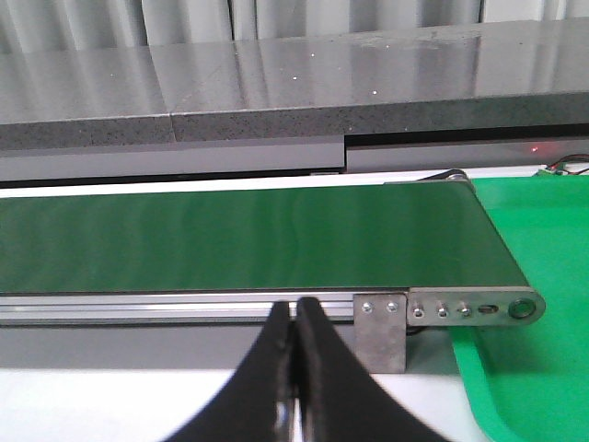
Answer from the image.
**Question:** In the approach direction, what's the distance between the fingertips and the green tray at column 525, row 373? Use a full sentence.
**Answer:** Looking down the gripper's axis, the fingertips are behind the green tray at column 525, row 373 by 149 millimetres.

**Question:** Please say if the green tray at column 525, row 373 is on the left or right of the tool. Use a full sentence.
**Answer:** To bring the tool in line with the green tray at column 525, row 373, nudge it right.

